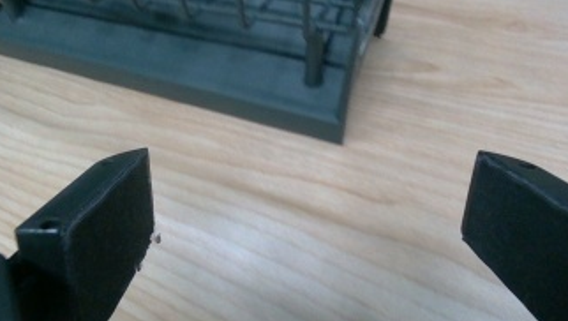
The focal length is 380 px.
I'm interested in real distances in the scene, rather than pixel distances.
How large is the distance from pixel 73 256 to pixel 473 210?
3.39 inches

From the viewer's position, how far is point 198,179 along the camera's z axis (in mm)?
165

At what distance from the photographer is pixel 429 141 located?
0.176 metres

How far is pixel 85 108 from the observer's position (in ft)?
0.643

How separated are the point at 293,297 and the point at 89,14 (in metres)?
0.192

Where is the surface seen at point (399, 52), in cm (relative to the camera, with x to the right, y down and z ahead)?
(6.6, -6.2, 22.0)

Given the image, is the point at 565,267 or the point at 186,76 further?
the point at 186,76

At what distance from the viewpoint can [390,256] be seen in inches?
5.54

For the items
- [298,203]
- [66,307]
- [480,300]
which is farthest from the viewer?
[298,203]

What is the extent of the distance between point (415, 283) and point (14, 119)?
204 mm

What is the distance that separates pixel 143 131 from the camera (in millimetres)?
184

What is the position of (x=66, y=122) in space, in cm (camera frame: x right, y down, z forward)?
(-11.1, -1.9, 18.9)

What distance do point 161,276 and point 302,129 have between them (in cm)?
8.6

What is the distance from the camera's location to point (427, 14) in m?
0.244

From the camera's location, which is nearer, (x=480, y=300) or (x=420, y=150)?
(x=480, y=300)

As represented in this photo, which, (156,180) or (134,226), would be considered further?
(156,180)

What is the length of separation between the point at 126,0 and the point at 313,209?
16.0cm

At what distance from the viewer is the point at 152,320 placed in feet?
0.418

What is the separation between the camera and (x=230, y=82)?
183 millimetres

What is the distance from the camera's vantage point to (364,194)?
15.8 cm

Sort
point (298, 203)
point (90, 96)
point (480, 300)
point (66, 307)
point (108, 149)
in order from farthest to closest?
point (90, 96) → point (108, 149) → point (298, 203) → point (480, 300) → point (66, 307)

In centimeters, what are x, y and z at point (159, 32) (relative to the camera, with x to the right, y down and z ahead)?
(-6.6, -6.8, 20.0)

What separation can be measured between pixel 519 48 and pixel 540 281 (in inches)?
7.35
